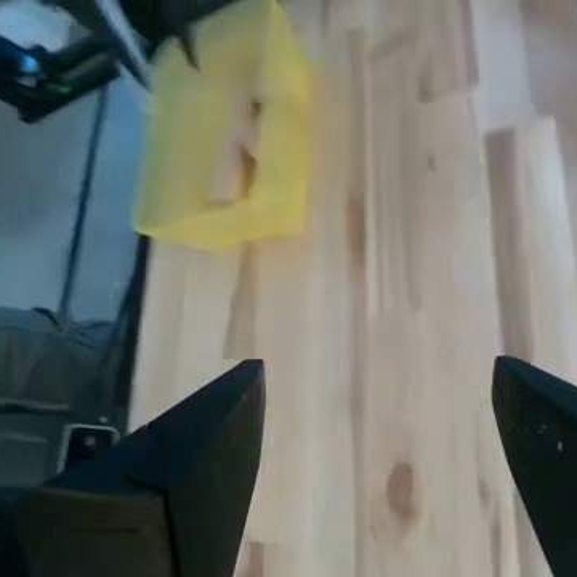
State the lateral offset of the yellow block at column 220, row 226 with respect to the gripper tips. I need it in m. Use signs: + is right.
Answer: -0.096
By how much should the gripper move forward to bring its tips level with the yellow block? I need it in m.
Answer: 0.280
